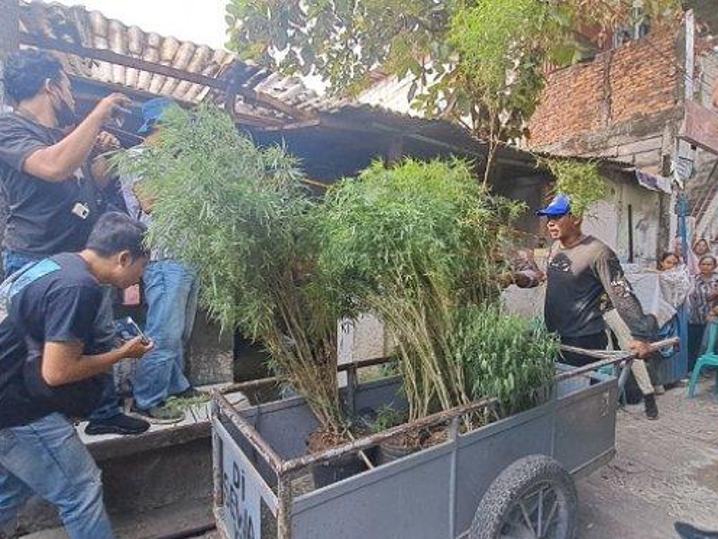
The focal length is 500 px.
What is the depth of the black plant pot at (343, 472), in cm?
241.6
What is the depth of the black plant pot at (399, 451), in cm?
235.9
